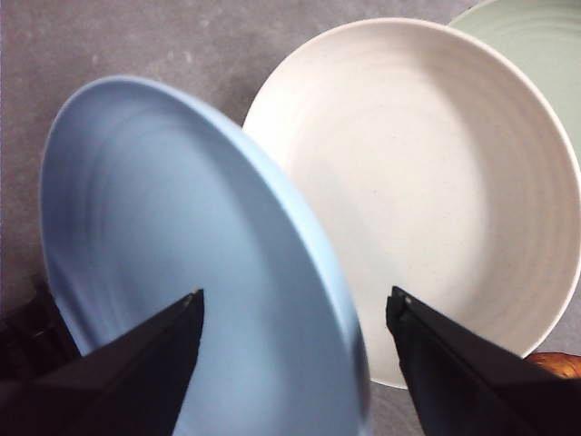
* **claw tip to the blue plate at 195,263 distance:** 71 millimetres
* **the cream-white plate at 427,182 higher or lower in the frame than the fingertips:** higher
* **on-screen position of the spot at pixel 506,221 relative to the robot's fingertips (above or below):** above
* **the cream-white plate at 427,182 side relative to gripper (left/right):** right
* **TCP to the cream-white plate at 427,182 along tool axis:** 105 millimetres
